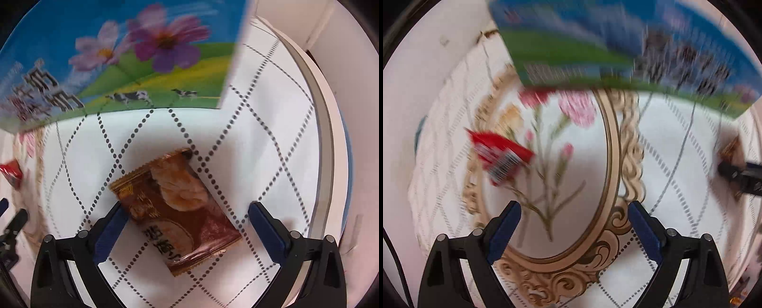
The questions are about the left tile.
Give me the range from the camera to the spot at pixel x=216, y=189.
~9.7 cm.
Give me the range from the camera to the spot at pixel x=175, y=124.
~10.6 cm.
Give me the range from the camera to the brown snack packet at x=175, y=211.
~8.7 cm.
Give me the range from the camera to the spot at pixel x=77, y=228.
~9.5 cm.
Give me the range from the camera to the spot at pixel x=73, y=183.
~10.0 cm.
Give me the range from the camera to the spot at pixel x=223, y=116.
~10.4 cm.
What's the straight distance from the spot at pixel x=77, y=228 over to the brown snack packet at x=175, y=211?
~9.9 cm.
